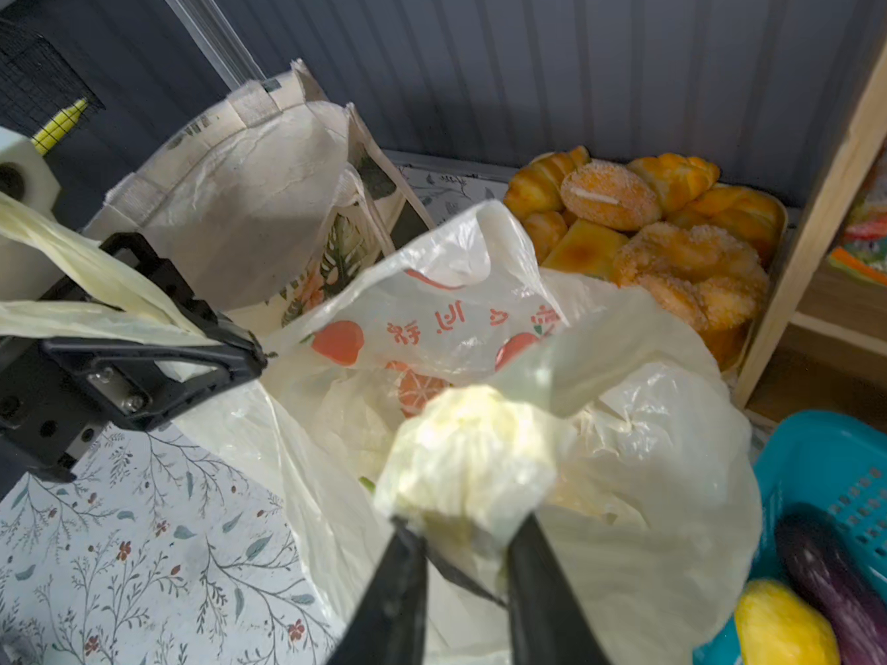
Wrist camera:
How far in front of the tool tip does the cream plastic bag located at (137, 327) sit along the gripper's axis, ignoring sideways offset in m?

Something like 0.094 metres.

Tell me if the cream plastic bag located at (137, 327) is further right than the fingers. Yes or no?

No.

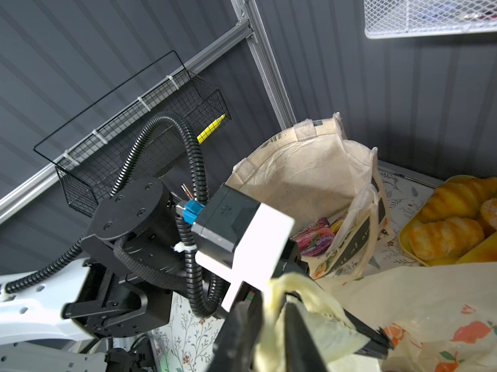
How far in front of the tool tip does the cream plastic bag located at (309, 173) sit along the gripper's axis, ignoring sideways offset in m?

Something like 0.402 metres.

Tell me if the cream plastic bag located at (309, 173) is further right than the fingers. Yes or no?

Yes.

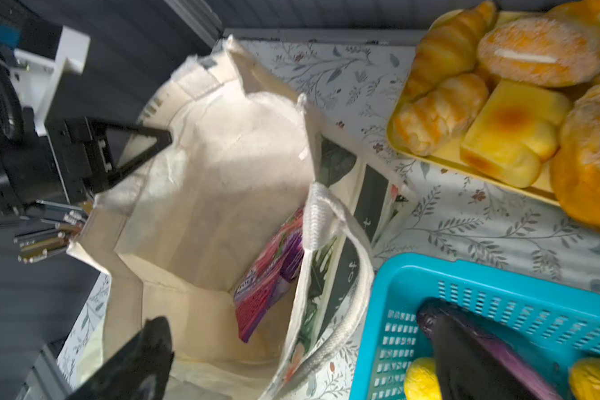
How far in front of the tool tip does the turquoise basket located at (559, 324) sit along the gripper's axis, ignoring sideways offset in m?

Something like 0.094 metres.

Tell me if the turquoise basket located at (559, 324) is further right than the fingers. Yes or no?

Yes.

